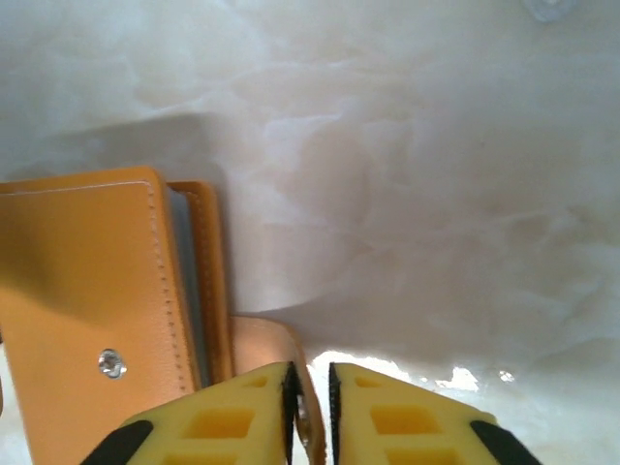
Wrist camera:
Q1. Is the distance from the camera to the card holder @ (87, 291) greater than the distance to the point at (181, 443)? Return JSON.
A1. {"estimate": true}

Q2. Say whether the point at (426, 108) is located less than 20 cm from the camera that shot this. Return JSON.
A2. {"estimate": true}

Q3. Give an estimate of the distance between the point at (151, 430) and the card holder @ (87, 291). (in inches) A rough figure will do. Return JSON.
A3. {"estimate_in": 2}

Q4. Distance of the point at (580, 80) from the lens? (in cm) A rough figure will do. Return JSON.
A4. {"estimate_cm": 8}

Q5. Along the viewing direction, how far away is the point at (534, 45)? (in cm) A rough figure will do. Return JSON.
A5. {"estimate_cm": 8}

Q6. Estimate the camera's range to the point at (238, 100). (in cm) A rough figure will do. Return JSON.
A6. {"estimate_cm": 10}

